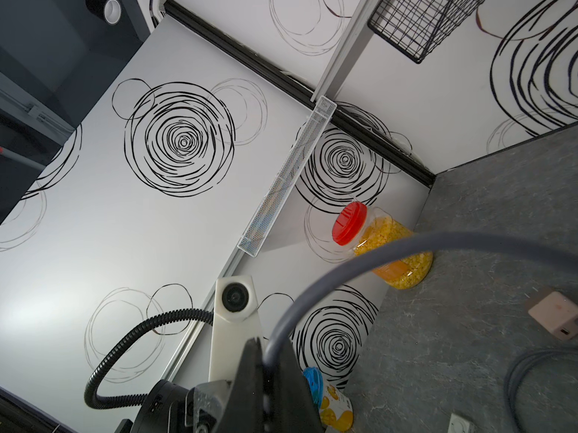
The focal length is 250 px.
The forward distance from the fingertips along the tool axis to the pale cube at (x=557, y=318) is 15.4 centimetres.
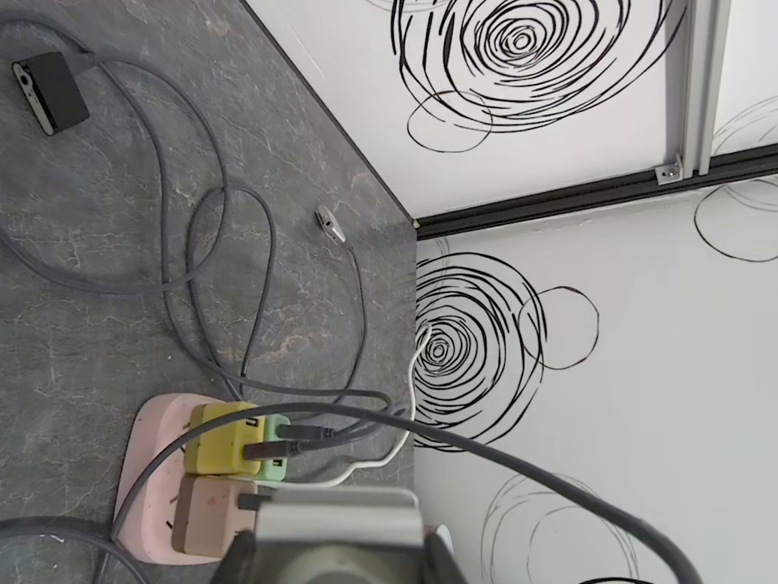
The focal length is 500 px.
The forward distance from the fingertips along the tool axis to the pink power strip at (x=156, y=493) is 15.3 centimetres.
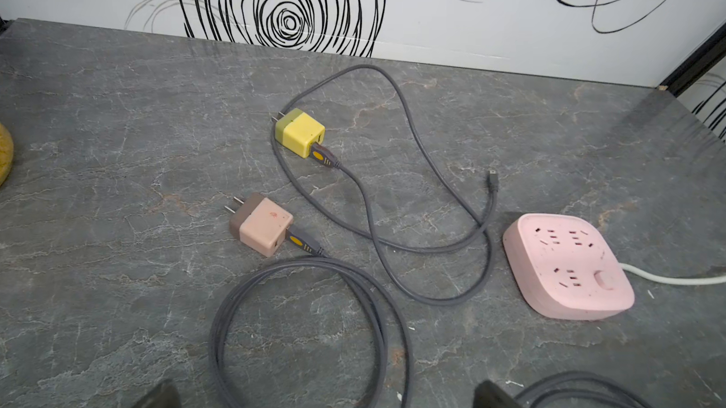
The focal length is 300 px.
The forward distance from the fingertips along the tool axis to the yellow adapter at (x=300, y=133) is 28.4 centimetres.
